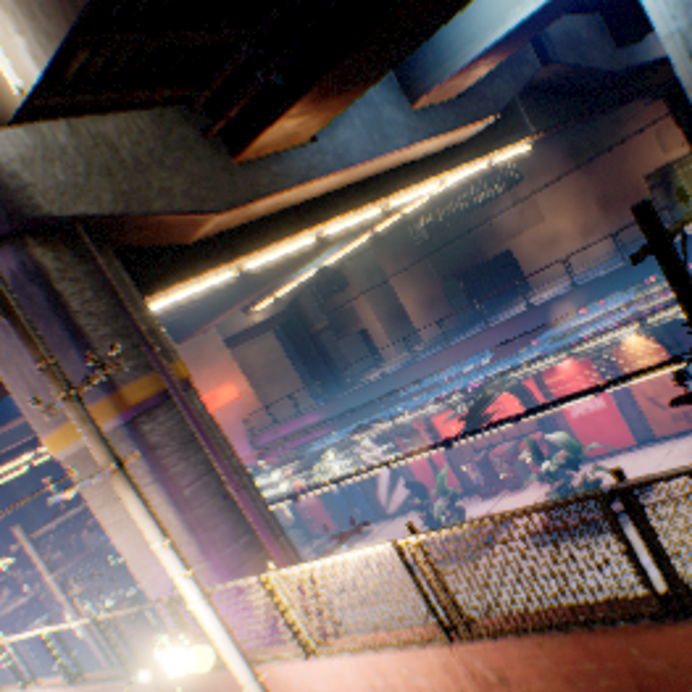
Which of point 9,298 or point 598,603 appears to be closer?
point 598,603

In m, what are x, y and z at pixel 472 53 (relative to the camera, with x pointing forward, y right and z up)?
(18.13, 2.82, 6.20)

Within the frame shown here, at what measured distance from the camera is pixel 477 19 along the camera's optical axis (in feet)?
58.2

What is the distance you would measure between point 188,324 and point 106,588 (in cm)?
1472

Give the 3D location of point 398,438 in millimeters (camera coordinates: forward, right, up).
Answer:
(42471, 2915, -4719)

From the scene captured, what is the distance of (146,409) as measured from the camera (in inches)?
562

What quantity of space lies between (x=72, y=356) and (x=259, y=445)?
37.4 meters

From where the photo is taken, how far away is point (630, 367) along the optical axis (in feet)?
104

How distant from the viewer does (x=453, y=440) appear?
66.9 feet

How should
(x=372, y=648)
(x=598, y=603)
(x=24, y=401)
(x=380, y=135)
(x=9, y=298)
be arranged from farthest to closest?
1. (x=380, y=135)
2. (x=24, y=401)
3. (x=9, y=298)
4. (x=372, y=648)
5. (x=598, y=603)

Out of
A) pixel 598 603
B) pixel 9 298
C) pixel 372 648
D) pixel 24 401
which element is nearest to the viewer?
pixel 598 603

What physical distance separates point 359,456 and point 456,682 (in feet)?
121

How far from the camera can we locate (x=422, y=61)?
19058 mm

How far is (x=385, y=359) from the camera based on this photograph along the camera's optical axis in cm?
7090

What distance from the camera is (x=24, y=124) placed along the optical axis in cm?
1402

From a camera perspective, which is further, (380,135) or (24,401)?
(380,135)

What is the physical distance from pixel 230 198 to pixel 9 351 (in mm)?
4556

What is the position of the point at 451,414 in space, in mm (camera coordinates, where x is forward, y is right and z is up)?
(39160, 5157, -3267)

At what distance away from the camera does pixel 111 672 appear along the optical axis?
15.2 metres

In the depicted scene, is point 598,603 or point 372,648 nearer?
point 598,603

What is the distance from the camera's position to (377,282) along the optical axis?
71113 mm

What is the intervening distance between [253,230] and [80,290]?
4.50m

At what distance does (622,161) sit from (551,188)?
5.43 meters
